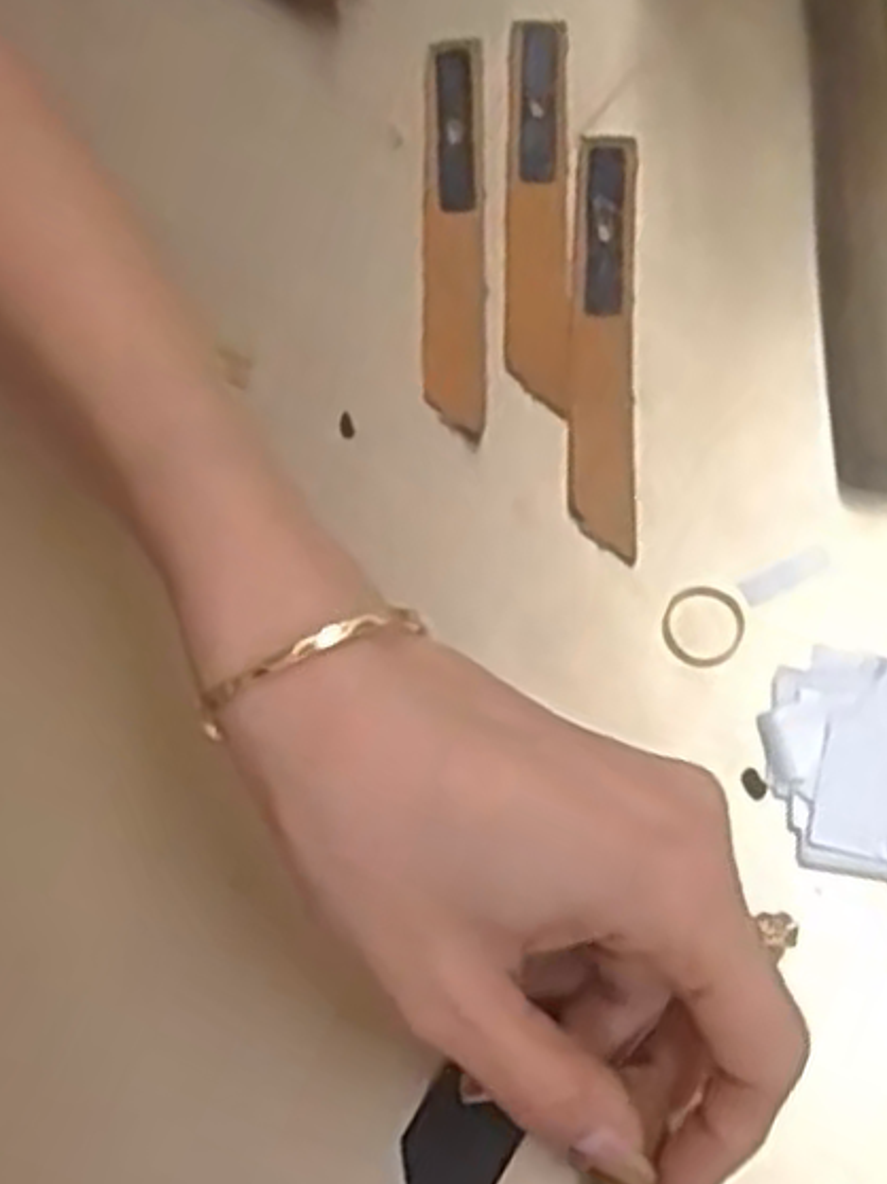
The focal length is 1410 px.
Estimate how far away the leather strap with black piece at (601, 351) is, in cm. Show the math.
Edges: (601, 137), (601, 551)
Real size ≈ 11.0 cm
Size in the image = 551 - 137 = 414 px
Depth = focal length * real size / size in the image = 1410 * 11.0 / 414 = 37.5 cm
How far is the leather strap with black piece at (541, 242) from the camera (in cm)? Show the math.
Edges: (536, 21), (536, 402)
Real size ≈ 10.5 cm
Size in the image = 402 - 21 = 381 px
Depth = focal length * real size / size in the image = 1410 * 10.5 / 381 = 38.9 cm
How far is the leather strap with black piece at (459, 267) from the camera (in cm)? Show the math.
Edges: (457, 40), (454, 436)
Real size ≈ 10.9 cm
Size in the image = sqrt((457 - 454)^2 + (436 - 40)^2) = 396 px
Depth = focal length * real size / size in the image = 1410 * 10.9 / 396 = 38.8 cm
